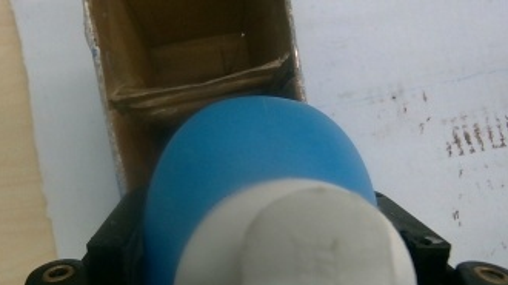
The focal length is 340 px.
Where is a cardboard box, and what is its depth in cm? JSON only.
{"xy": [188, 53], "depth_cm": 33.6}
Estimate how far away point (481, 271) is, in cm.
6.8
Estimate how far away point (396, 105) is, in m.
0.34
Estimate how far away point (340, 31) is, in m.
0.34
